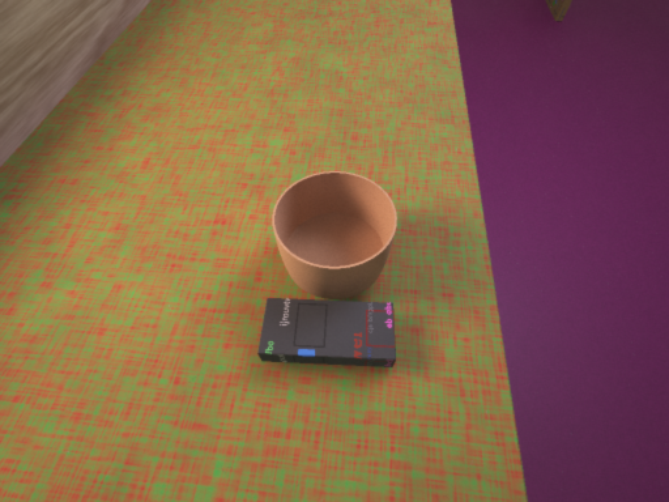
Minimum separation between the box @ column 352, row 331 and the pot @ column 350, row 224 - 0.010 m
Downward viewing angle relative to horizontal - 56°
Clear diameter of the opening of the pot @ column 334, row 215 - 0.118 m
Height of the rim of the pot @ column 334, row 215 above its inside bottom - 0.063 m
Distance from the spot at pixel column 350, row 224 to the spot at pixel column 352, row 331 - 0.140 m
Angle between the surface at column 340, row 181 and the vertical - 1°
